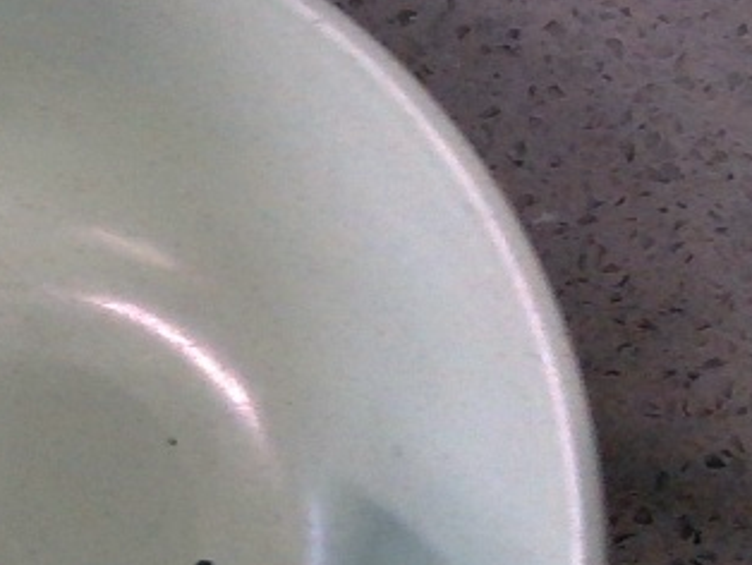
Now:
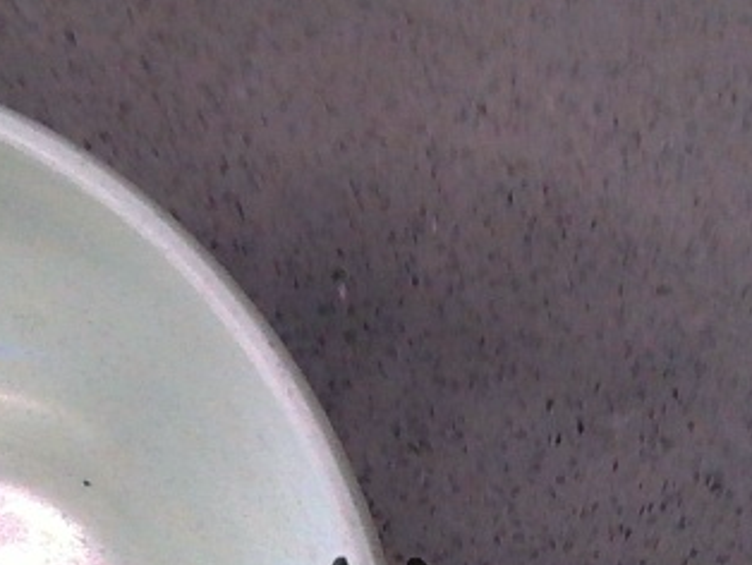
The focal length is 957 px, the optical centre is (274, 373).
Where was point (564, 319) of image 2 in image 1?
out of view
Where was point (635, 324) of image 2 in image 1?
out of view
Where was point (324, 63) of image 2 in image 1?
out of view
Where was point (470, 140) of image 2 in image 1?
out of view
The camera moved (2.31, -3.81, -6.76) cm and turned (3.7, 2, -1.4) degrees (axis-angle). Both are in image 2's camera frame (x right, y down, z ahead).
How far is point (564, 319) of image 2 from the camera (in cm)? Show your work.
Match in image 1: out of view, so can't triangulate
Depth by eye ≈ 23.1 cm
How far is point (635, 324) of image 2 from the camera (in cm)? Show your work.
Match in image 1: out of view, so can't triangulate
Depth by eye ≈ 23.1 cm
